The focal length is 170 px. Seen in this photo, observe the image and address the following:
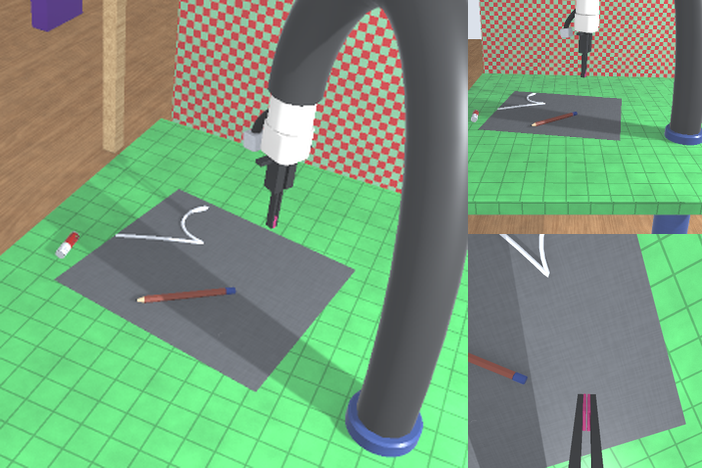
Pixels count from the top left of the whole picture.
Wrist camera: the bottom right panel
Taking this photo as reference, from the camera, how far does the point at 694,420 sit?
0.670 ft

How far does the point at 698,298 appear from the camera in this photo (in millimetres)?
181

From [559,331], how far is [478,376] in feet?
0.354

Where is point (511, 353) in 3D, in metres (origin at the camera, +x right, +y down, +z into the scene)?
(-0.083, 0.003, 0.186)

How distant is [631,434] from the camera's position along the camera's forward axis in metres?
0.206

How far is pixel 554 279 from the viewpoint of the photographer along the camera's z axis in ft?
0.572

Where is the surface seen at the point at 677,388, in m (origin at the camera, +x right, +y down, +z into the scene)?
(0.110, 0.044, 0.197)

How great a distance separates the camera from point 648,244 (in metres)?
0.171

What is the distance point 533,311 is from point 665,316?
0.477 ft

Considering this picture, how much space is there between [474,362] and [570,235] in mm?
166

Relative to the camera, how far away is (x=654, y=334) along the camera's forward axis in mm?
186

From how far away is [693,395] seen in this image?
0.199 m

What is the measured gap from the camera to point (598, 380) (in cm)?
19.3

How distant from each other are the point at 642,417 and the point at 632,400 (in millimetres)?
26
